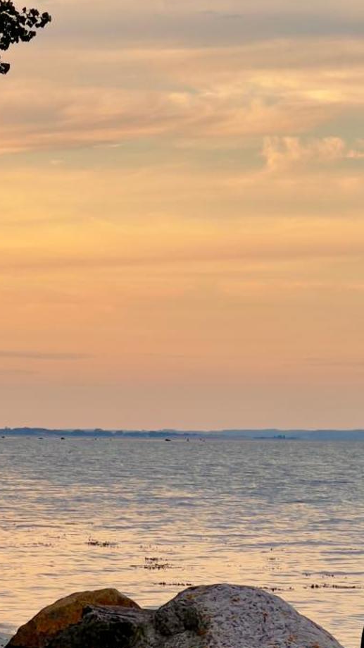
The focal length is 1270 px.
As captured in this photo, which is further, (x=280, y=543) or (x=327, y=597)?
(x=280, y=543)

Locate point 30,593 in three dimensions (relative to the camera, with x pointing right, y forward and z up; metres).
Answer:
(-3.96, 33.68, -6.98)

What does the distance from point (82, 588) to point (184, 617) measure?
23.7m

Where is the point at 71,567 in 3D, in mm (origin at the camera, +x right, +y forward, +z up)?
(-3402, 39575, -7409)

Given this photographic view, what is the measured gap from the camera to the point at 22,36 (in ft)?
55.6

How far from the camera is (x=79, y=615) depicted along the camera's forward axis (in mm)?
18801

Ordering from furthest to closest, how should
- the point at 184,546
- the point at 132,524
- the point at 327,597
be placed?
the point at 132,524 → the point at 184,546 → the point at 327,597

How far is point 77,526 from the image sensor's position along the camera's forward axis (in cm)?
5709

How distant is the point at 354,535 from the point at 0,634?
34.4 metres

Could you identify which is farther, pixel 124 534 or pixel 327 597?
pixel 124 534

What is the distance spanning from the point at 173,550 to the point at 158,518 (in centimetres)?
1704

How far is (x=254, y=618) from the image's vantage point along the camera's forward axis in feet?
35.9

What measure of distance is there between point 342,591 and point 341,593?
39 cm

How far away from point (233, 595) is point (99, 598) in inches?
349

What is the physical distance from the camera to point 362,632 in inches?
1031

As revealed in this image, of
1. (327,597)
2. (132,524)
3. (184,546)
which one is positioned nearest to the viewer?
(327,597)

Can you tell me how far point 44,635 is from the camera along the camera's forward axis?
60.4 ft

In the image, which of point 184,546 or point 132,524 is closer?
point 184,546

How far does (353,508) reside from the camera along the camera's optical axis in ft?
265

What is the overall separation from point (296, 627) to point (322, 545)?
1652 inches

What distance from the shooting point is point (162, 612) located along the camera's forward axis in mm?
11546

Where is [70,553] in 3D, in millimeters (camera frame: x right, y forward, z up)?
(-3861, 44327, -7824)

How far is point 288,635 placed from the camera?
35.3 feet
